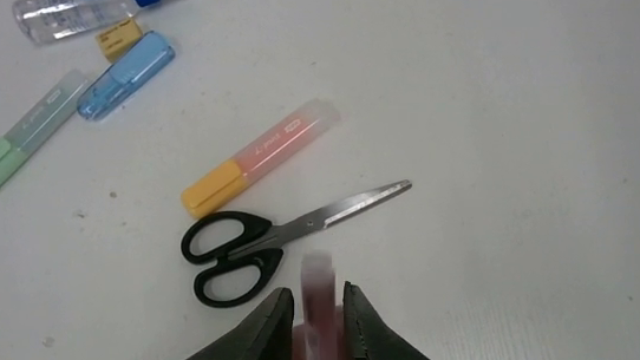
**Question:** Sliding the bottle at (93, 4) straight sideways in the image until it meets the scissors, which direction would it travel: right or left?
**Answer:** right

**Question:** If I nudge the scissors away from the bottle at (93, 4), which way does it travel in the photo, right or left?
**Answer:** right

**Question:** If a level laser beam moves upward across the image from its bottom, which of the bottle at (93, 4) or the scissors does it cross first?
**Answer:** the scissors

